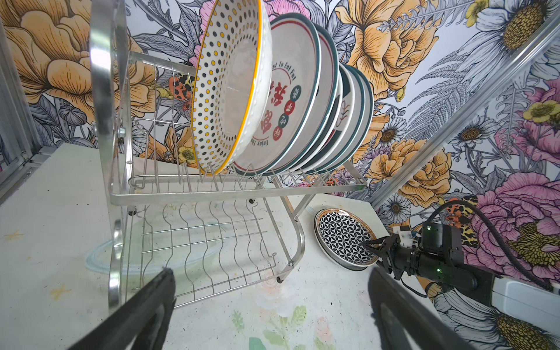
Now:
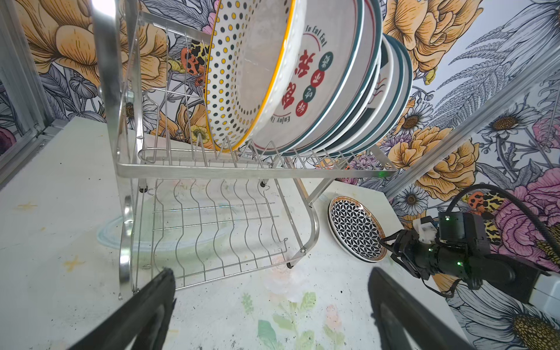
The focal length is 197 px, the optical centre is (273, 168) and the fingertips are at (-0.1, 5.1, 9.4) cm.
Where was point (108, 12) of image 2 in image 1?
[104, 65]
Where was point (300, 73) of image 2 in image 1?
[276, 102]
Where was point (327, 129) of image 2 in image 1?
[300, 151]
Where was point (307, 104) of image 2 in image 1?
[282, 130]
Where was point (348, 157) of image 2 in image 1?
[325, 174]
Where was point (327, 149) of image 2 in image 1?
[303, 167]
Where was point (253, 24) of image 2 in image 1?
[235, 55]
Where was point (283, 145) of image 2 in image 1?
[263, 167]
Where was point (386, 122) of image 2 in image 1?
[354, 141]
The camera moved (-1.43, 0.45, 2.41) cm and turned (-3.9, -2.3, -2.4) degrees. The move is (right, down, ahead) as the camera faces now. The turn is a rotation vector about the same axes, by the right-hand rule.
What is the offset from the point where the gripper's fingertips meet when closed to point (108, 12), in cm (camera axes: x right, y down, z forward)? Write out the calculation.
Same point in image 1: (104, 65)
Lens distortion: small
With the camera's turn undone = (104, 65) rotated by (3.9, 2.3, 2.4) degrees = (116, 44)
Shift in y = 44 - 12 = 32 px
Pixels from centre = 44 - 168 = -124 px
Depth = (focal length * move down - pixels from centre * move ahead) / shift = (197 * 0.45 - (-124) * 2.41) / 32 = (88.65 - (-298.84)) / 32 = 387.49 / 32 = 12.1 cm
Right of the camera: about -10.1 cm
Down from the camera: about -9.0 cm
From the fingertips = (right, down, depth) - fingertips = (-10.1, -9.0, 12.1) - (-0.1, 5.1, 9.4) = (-10.0, -14.1, 2.7) cm
Between the fingers? no
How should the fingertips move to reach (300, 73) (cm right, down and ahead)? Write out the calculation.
Same point in image 1: (276, 102)
Lens distortion: small, but non-square pixels can throw off triangulation
Depth by eye: about 23.0 cm
Right of the camera: about 3.3 cm
Down from the camera: about -10.4 cm
From the fingertips = (right, down, depth) - fingertips = (3.3, -10.4, 23.0) - (-0.1, 5.1, 9.4) = (3.4, -15.5, 13.6) cm
Between the fingers? no
